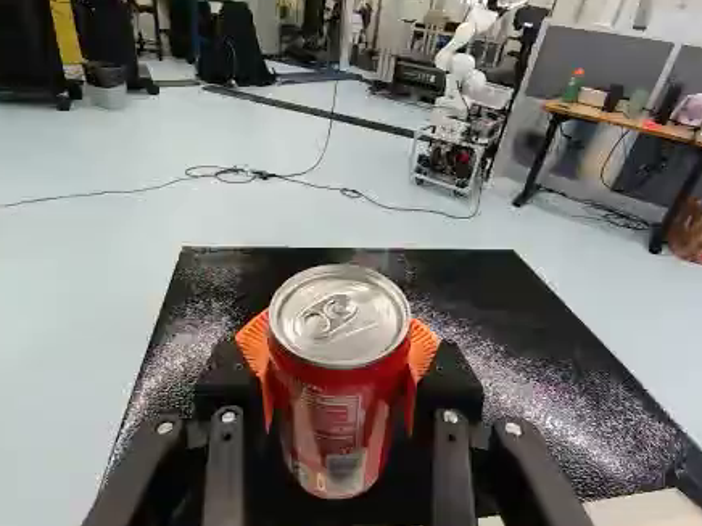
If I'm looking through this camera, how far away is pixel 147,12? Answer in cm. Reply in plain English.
In this image, the depth of pixel 147,12 is roughly 571.5cm.
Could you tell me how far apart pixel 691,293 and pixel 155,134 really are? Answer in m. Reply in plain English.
The vector from pixel 691,293 to pixel 155,134 has a length of 3.844m.
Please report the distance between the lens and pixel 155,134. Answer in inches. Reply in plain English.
In this image, the depth of pixel 155,134 is roughly 122.9in.
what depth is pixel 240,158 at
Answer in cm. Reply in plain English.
Pixel 240,158 lies at roughly 289.0cm from the camera.
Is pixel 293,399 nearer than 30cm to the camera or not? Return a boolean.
true
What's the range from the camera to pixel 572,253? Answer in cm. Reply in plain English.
Relative to the camera, pixel 572,253 sits at a depth of 240.2cm.
